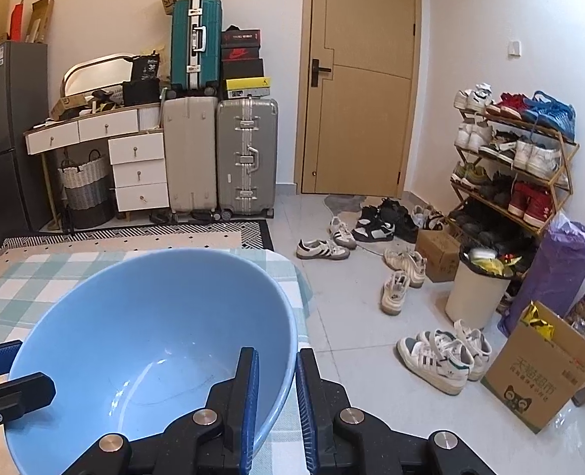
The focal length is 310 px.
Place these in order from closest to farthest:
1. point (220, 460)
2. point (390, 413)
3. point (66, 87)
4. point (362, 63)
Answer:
point (220, 460)
point (390, 413)
point (66, 87)
point (362, 63)

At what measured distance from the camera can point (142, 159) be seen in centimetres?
186.1

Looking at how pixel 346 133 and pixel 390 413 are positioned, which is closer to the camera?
pixel 390 413

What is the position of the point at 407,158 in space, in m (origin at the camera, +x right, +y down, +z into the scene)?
(1.119, -0.793, 2.803)

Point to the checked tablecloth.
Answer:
(0, 297)

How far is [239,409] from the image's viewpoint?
0.248ft

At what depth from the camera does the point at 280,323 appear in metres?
0.152

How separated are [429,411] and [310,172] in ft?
7.423

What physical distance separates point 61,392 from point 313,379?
171mm

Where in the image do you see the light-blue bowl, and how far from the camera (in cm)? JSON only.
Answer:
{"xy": [160, 337], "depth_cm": 20.7}

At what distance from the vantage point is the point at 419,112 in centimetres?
257.9

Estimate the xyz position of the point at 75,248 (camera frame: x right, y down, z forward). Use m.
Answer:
(-1.448, 0.019, 1.690)

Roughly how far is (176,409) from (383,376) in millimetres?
1017

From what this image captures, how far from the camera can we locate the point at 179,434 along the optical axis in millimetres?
61

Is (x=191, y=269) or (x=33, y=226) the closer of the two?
(x=191, y=269)

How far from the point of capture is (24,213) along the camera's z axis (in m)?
1.735

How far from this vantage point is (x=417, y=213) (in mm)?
2220

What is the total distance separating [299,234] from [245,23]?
1814 mm

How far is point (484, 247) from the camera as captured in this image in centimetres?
122.1
